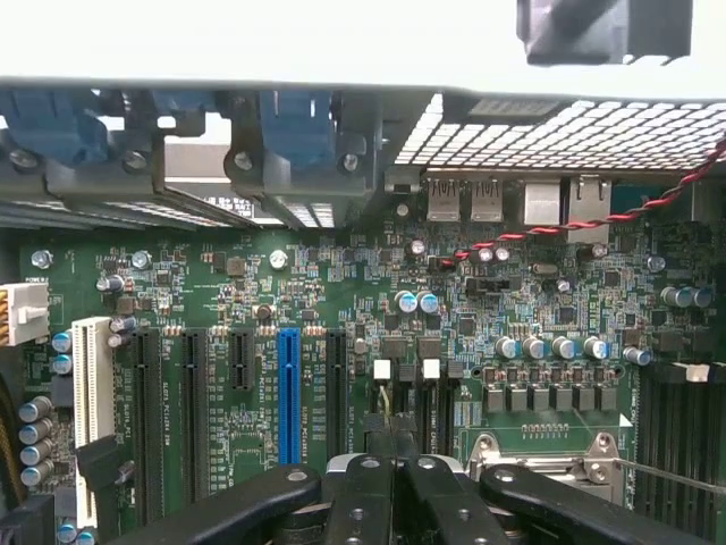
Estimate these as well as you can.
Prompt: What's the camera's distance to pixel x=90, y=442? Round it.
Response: 18 cm

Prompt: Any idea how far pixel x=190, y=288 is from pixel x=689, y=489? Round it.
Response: 25 cm

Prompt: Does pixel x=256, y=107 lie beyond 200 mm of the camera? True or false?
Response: false

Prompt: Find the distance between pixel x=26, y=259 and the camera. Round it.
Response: 19 cm

